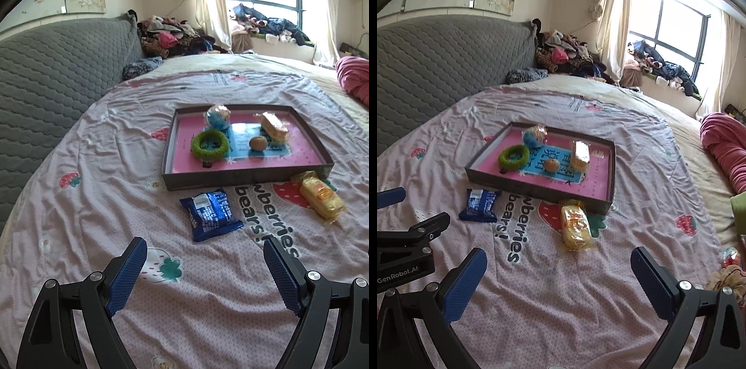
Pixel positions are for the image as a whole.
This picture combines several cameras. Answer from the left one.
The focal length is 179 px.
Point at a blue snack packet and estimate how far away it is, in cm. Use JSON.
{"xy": [211, 215], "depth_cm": 23.4}
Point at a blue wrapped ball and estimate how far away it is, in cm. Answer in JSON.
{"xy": [217, 117], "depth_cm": 34.3}
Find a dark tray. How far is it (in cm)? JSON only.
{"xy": [238, 177], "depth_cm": 27.7}
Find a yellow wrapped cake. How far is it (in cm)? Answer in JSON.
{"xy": [322, 199], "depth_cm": 22.0}
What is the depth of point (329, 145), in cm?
33.6
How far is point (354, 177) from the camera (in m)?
0.269
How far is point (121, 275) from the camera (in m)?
0.076
